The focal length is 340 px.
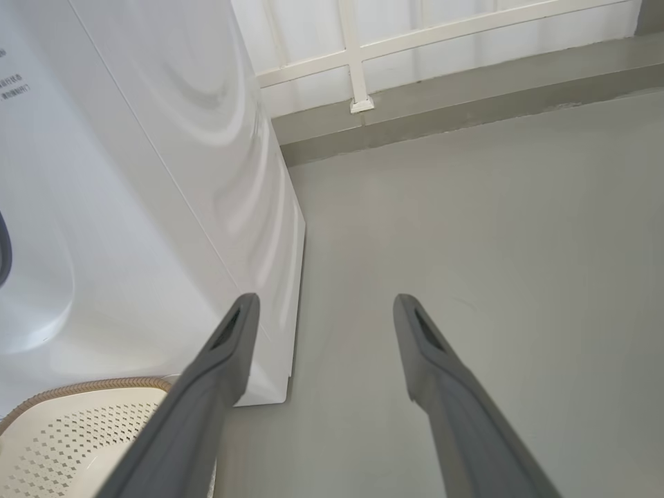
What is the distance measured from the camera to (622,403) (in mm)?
410

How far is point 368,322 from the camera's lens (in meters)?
0.595

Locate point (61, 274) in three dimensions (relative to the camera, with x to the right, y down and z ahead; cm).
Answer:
(-27.0, 2.5, 32.1)

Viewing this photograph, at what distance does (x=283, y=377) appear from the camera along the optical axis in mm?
490

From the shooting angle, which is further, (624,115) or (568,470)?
(624,115)

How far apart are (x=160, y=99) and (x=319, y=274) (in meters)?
0.472

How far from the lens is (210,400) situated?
70 millimetres

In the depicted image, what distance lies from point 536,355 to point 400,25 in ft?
3.366

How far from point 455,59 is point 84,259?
1275 millimetres

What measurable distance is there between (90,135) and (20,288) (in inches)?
9.75

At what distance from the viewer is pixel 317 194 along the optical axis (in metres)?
0.974

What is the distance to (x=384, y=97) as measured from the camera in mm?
1195

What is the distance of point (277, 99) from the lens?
1243mm

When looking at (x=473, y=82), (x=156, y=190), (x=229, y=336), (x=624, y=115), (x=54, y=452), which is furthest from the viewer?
(x=473, y=82)

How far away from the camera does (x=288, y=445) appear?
0.460 meters

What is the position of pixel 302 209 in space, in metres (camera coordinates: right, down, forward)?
(-0.081, -0.105, 0.934)

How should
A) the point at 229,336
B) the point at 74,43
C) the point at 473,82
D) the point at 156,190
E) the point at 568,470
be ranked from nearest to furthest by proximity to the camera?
the point at 229,336 → the point at 74,43 → the point at 156,190 → the point at 568,470 → the point at 473,82

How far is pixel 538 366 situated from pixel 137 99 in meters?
0.564

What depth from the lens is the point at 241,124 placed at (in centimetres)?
50.7

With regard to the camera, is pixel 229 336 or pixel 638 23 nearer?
pixel 229 336

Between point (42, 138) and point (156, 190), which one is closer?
point (42, 138)

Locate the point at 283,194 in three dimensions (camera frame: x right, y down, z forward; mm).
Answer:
(-96, -106, 685)

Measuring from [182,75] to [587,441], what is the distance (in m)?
0.612
